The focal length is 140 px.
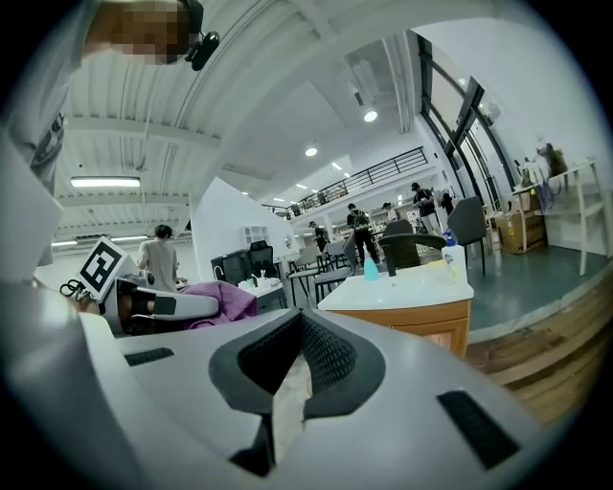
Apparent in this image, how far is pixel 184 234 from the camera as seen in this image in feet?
14.296

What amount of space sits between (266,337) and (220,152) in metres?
2.475

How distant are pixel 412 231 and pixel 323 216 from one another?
5.108 meters

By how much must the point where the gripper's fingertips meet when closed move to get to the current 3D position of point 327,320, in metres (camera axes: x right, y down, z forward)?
(0.022, -0.002, -0.021)

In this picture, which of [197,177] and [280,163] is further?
[280,163]

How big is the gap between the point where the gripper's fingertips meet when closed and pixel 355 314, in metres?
0.539

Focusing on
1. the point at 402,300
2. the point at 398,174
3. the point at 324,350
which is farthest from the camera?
the point at 398,174

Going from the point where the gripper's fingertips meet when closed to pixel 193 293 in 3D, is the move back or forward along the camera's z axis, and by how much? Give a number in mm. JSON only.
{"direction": "forward", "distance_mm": 48}

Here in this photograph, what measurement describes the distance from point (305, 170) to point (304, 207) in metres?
1.776

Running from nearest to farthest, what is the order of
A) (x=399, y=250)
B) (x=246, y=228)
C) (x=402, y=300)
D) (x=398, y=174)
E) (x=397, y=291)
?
(x=402, y=300) → (x=397, y=291) → (x=399, y=250) → (x=246, y=228) → (x=398, y=174)

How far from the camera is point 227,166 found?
15.756 feet

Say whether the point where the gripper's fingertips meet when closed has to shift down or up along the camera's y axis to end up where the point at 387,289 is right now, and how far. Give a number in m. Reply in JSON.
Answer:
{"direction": "down", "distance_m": 0.171}

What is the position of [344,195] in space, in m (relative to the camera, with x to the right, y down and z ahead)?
(1.774, -1.982, 6.077)

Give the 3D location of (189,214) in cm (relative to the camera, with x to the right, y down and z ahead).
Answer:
(-302.0, -68.4, 320.7)

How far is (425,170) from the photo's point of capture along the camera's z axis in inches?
164.89

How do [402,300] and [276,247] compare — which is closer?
[402,300]

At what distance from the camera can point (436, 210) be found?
255.4 centimetres

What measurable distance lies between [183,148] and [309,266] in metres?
2.665

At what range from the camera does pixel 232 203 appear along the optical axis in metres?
3.915

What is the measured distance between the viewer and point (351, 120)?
4151 millimetres

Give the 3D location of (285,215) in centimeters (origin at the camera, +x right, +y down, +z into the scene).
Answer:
(-85.9, -119.6, 682.0)

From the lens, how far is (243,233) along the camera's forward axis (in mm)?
4024

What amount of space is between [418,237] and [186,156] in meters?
3.092

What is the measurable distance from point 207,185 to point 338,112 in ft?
14.947

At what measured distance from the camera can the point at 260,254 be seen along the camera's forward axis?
277.9 cm

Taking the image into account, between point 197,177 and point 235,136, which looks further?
point 197,177

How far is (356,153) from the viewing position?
218.77 inches
